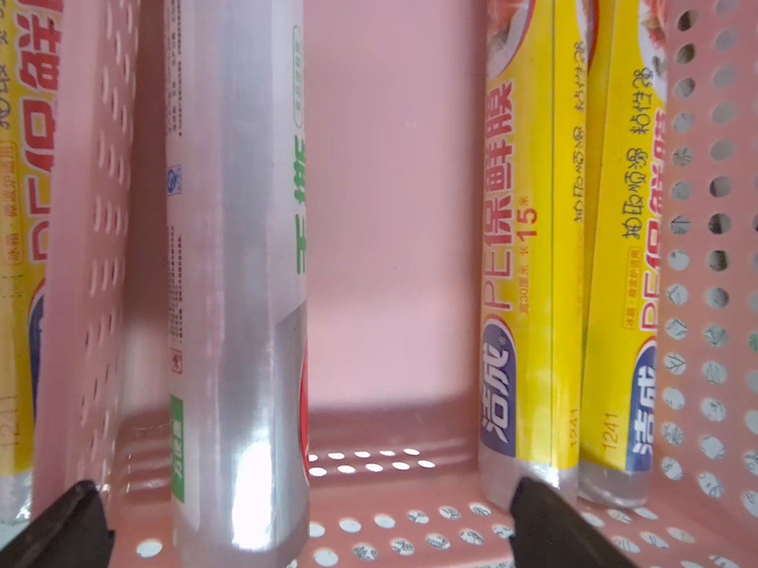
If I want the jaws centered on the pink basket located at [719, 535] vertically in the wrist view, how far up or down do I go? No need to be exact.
4 inches down.
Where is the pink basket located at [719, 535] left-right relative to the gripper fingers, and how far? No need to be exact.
6 inches right.
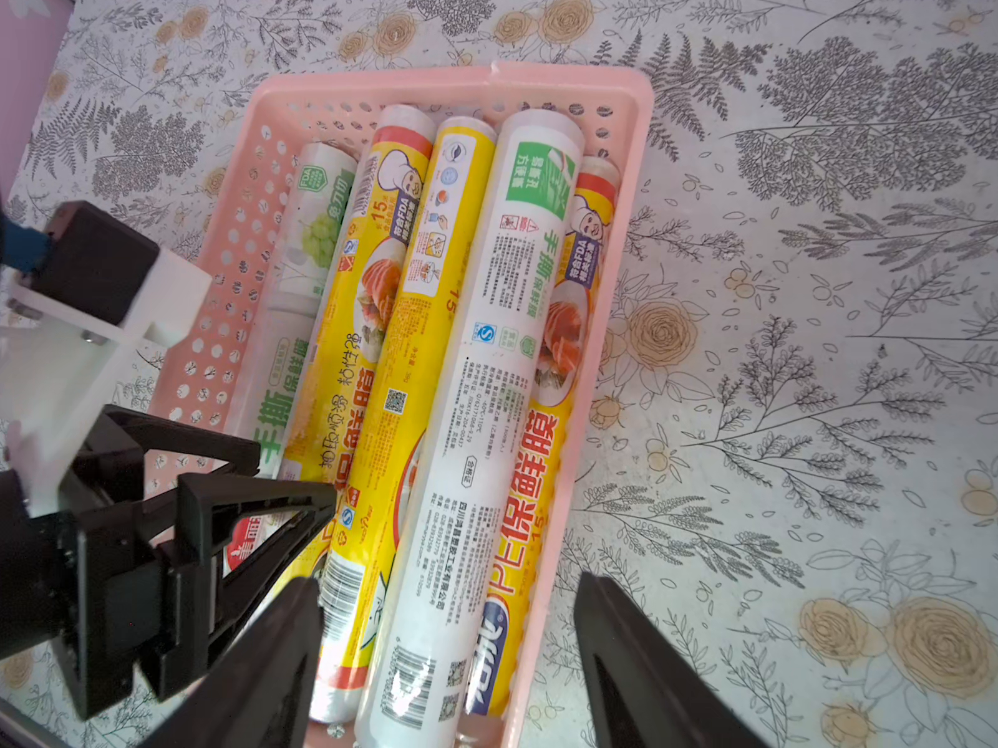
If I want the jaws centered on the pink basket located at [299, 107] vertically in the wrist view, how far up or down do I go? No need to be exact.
4 inches up.
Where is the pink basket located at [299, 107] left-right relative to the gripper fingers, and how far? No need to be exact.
4 inches left.
